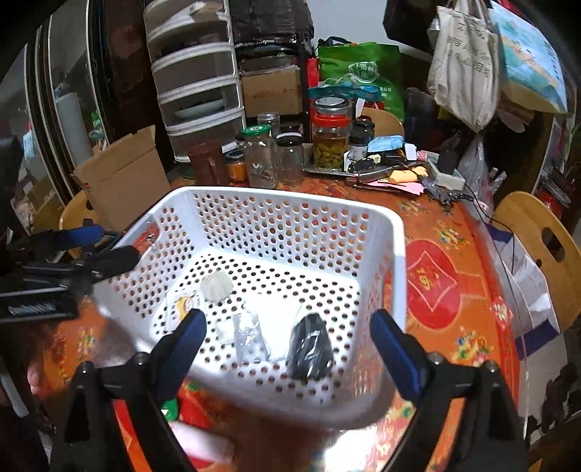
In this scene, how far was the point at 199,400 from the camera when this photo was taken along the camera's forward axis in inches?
8.08

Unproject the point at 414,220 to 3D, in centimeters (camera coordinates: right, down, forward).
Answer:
(25.2, -5.8, 39.4)

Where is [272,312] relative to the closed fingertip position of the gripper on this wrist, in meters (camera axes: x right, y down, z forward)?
(-0.019, 0.036, 0.122)

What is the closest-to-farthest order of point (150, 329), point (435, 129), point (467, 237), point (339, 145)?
point (150, 329) → point (467, 237) → point (339, 145) → point (435, 129)

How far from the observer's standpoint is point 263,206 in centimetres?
27.9

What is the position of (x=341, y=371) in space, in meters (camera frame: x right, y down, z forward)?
(0.059, 0.133, 0.214)

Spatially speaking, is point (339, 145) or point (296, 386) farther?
point (339, 145)

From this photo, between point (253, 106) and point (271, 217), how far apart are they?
0.80 m

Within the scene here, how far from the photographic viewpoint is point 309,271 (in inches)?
12.45

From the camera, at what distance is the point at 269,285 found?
30.5 centimetres

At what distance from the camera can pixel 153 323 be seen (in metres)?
0.27

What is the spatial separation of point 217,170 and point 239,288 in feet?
1.01

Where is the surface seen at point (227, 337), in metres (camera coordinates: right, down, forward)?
(-0.073, 0.106, 0.246)

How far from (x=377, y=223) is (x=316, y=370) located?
0.539ft

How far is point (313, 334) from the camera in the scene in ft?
0.68

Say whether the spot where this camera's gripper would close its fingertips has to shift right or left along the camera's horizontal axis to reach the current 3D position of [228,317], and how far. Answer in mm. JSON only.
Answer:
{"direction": "left", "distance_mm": 79}

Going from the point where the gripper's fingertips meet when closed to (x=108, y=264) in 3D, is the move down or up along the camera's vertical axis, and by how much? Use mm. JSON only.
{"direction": "up", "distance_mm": 27}

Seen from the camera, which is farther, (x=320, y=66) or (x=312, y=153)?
(x=320, y=66)

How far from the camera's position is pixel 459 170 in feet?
1.83

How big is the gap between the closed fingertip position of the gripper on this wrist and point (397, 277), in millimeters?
90

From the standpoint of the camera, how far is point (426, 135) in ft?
2.61

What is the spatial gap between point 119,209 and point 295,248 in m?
0.45

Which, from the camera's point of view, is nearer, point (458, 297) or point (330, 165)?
point (458, 297)

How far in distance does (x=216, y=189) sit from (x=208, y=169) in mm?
237

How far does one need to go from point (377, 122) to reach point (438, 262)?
0.72 m

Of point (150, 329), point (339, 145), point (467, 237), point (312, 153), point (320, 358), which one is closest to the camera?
point (320, 358)

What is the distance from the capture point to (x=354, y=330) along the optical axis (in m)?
0.25
